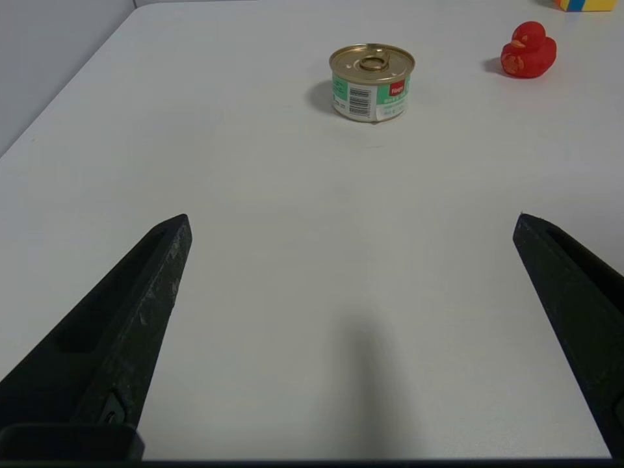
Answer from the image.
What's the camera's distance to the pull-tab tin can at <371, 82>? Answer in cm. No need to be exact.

31 centimetres

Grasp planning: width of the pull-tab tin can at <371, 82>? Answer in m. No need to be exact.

0.06 metres

